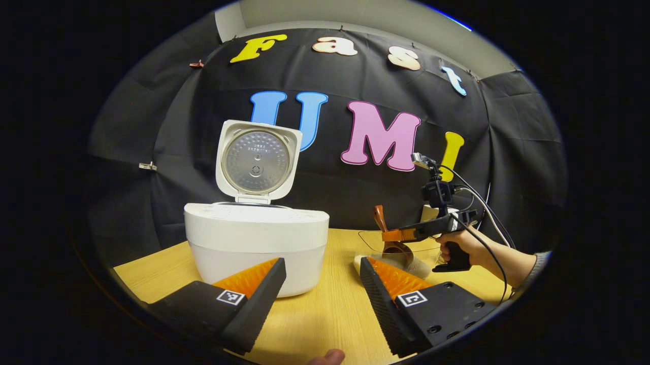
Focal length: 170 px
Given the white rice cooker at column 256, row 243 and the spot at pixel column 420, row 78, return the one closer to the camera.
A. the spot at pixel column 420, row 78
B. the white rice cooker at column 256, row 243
B
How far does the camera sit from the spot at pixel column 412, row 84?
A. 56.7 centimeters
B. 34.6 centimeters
A
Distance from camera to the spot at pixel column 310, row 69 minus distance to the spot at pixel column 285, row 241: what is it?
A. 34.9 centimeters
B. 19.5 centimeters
A
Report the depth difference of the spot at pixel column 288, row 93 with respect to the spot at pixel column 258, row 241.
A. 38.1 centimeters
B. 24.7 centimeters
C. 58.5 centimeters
A
